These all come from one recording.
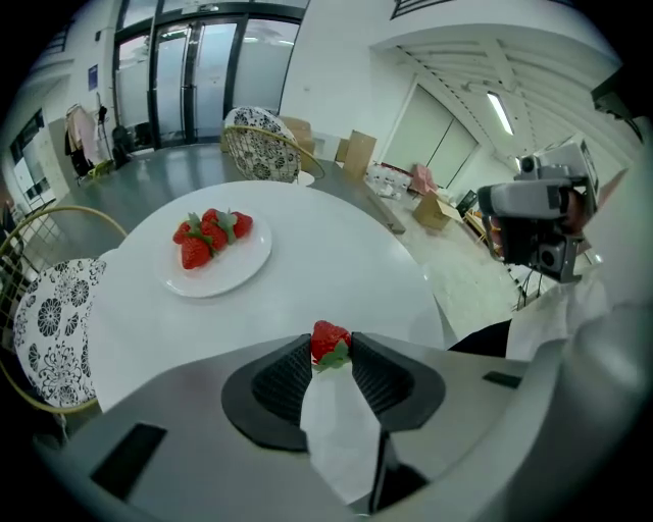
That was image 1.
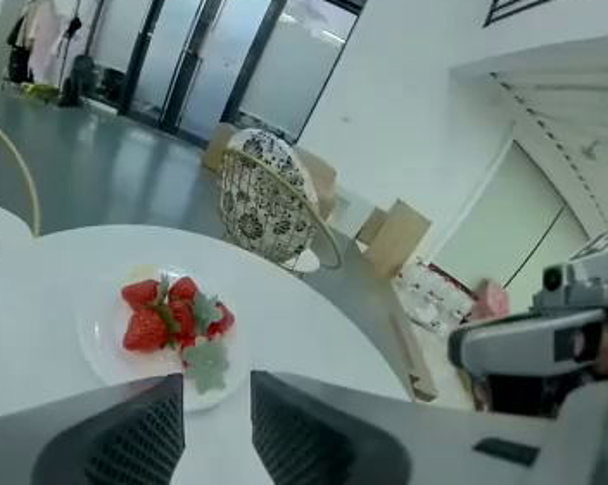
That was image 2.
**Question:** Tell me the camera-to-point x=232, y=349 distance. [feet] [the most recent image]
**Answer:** Roughly 0.7 feet from the viewpoint.

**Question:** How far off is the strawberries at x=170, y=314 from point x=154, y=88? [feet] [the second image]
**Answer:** They're about 13.6 feet apart.

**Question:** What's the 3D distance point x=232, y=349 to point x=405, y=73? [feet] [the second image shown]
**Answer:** I'd say 11.9 feet.

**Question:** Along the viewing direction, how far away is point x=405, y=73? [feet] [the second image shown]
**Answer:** It's roughly 9.5 feet from the lens.

